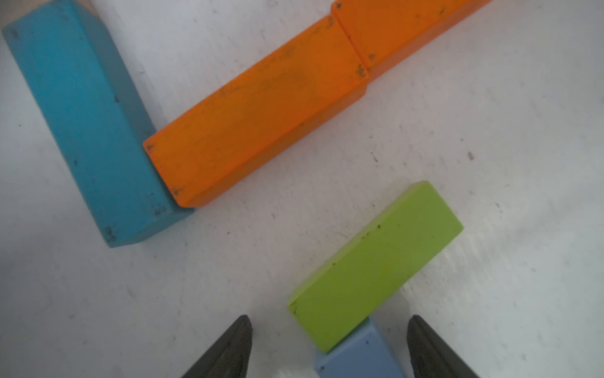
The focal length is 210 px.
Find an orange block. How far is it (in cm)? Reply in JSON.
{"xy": [300, 85], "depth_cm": 8.3}
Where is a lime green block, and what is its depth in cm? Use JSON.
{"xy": [410, 232], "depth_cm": 8.4}
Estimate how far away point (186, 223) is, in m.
0.091
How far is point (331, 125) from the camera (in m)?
0.093
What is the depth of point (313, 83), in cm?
8.3
